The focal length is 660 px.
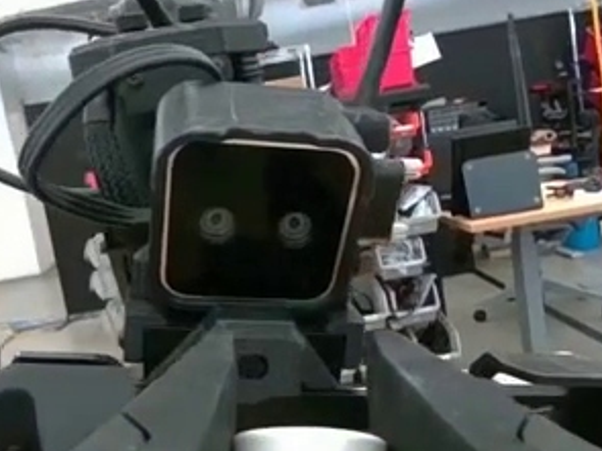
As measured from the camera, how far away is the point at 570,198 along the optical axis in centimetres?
217.6

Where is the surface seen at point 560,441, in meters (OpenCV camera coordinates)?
(0.026, 0.022, 0.070)

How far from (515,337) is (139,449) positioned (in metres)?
3.135

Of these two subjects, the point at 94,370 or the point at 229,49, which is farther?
the point at 229,49

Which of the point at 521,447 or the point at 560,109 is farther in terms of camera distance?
the point at 560,109

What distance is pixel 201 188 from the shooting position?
0.150 meters

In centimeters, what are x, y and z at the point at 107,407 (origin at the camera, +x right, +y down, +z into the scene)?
(-3.8, 3.5, 12.3)

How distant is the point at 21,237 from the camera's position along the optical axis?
5.087 meters

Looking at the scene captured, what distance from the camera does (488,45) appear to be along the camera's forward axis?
435.7 cm

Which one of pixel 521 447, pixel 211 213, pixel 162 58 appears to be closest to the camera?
pixel 521 447

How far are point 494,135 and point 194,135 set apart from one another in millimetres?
2109

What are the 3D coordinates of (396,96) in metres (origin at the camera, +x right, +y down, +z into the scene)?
(0.303, -0.417, 2.207)

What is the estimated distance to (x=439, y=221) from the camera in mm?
2195

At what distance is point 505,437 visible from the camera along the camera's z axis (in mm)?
70

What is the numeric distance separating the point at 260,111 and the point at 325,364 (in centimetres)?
6.4

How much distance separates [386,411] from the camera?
0.307 ft

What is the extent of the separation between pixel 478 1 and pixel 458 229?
2.984 meters

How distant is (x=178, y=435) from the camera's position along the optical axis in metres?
0.067

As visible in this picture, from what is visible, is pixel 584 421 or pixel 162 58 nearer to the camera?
pixel 584 421

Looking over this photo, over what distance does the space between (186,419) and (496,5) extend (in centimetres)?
515.2

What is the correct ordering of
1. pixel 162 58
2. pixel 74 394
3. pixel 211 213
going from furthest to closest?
pixel 162 58 → pixel 211 213 → pixel 74 394

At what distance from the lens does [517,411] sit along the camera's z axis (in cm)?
7.7

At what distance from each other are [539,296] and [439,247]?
1.828 ft
